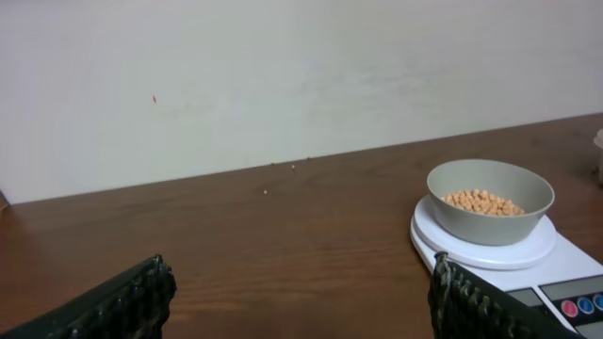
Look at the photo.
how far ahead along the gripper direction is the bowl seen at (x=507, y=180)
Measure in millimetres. approximately 243 mm
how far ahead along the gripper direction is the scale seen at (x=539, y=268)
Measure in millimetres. approximately 152 mm
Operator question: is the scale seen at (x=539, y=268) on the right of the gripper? yep
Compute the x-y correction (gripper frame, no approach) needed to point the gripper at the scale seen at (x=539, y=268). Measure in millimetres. right 229 mm, then down 144 mm
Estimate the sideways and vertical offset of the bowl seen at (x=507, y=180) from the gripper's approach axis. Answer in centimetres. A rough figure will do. right 24 cm, then down 9 cm
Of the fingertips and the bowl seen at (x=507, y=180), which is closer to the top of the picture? the bowl seen at (x=507, y=180)
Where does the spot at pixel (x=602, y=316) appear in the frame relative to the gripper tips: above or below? below
